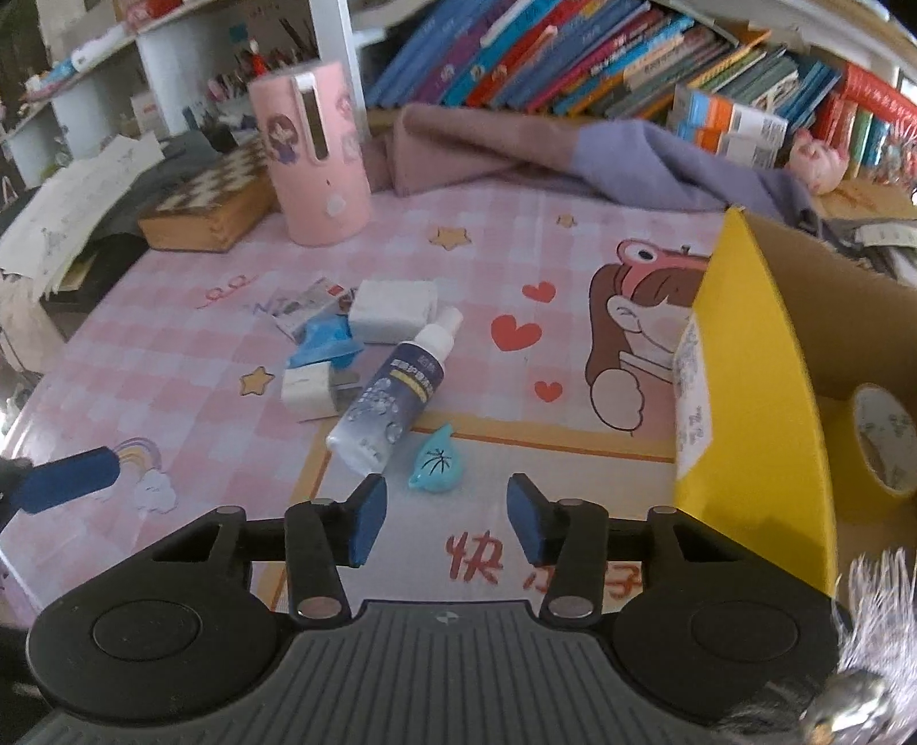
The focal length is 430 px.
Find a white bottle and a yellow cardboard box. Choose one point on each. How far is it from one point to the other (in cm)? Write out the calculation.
White bottle: at (402, 386), depth: about 22.3 cm
Yellow cardboard box: at (788, 327), depth: about 11.2 cm
Difference across the image: about 14.3 cm
Depth difference = 22.3 - 11.2 = 11.1 cm
Straight-line distance = sqrt(difference across the image^2 + depth difference^2) = sqrt(14.3^2 + 11.1^2) = 18.1 cm
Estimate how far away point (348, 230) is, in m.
0.367
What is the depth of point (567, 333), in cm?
28.0
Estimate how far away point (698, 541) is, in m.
0.074
